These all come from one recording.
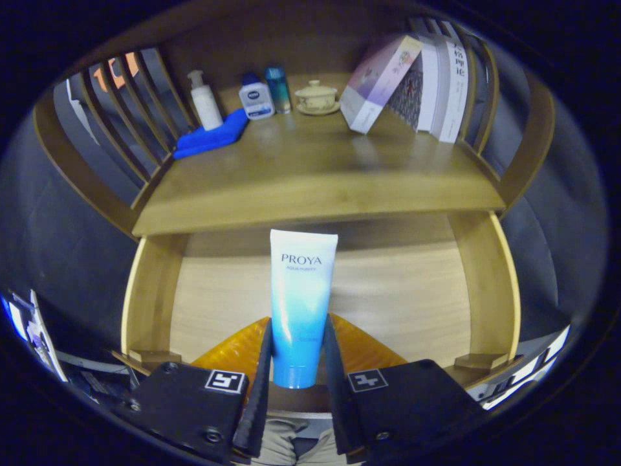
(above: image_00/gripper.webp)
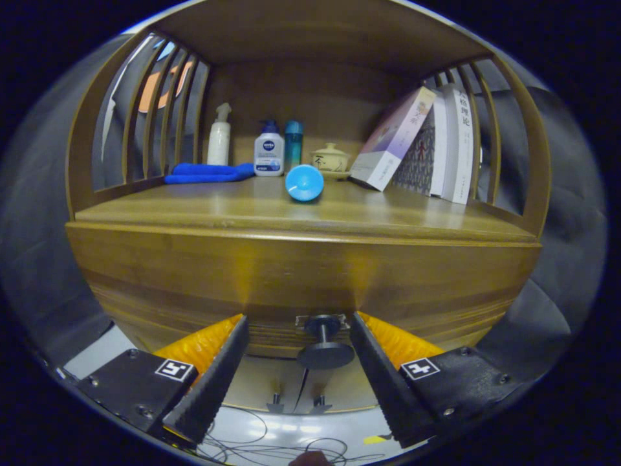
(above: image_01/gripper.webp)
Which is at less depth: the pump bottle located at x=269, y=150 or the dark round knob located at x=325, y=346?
The dark round knob.

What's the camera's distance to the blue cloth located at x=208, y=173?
29.3 cm.

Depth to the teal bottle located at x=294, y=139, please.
38.6 cm.

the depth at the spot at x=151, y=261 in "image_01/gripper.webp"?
11.2 cm.

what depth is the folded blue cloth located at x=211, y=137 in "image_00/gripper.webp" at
31.1 cm.

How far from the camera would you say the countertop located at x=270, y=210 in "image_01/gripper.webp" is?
13.5 cm.

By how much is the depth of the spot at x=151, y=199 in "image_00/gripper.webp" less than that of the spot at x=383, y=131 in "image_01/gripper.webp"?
5.6 cm.

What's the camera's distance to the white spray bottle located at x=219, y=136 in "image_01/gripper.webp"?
35.3 cm.

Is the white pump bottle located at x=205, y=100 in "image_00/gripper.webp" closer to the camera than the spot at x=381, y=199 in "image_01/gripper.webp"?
Nope.

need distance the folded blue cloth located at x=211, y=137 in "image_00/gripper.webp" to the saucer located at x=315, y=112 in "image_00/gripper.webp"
20.0 cm.

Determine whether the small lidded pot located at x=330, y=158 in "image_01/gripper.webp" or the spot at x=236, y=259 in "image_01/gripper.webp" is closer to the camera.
The spot at x=236, y=259 in "image_01/gripper.webp".

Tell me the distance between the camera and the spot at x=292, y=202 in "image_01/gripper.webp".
16.4 cm.

